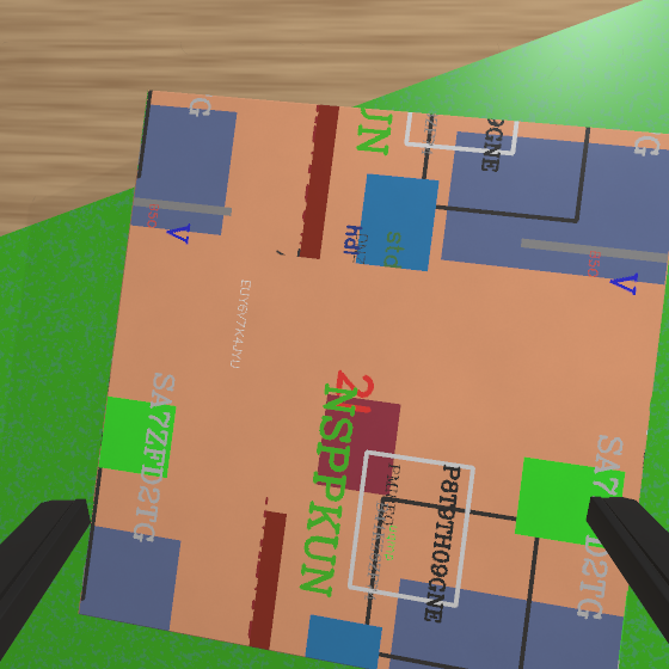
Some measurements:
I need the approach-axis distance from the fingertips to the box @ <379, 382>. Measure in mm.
106 mm
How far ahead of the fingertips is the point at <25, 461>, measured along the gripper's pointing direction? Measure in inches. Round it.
6 in
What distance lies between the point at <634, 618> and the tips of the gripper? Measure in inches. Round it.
9 in
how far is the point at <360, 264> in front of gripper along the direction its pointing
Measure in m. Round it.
0.12 m
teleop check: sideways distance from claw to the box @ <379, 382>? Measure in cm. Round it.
right 2 cm
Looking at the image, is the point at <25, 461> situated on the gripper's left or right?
left
